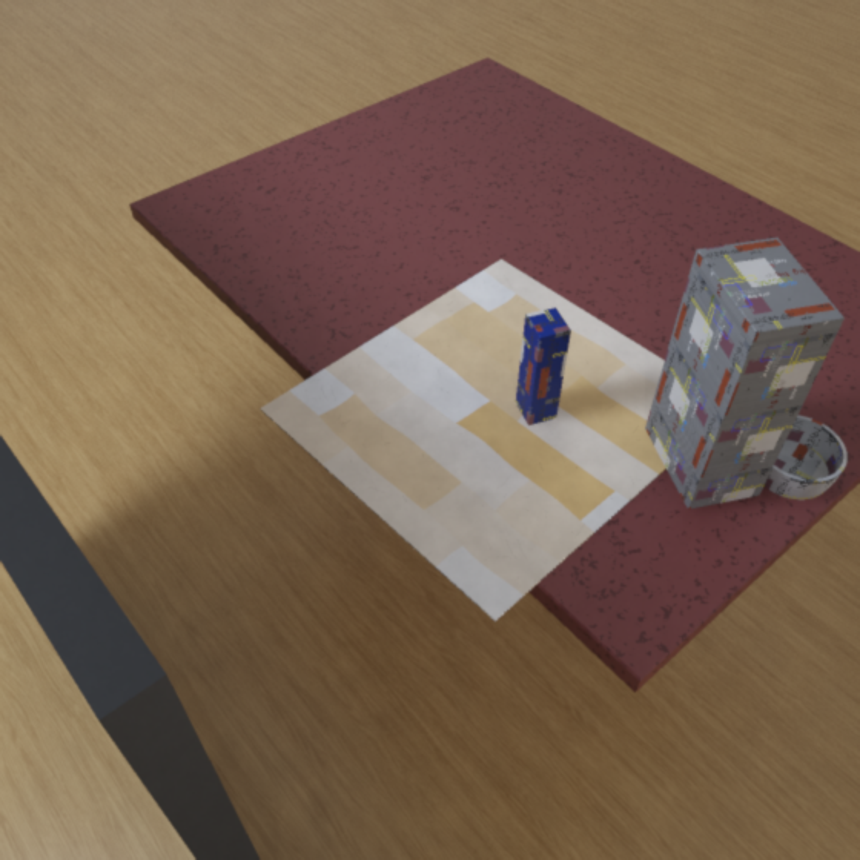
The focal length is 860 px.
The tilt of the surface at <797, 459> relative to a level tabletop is 0°.
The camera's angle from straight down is 41°.
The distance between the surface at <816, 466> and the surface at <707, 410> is 20 cm.
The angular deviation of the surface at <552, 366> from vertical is 0°.
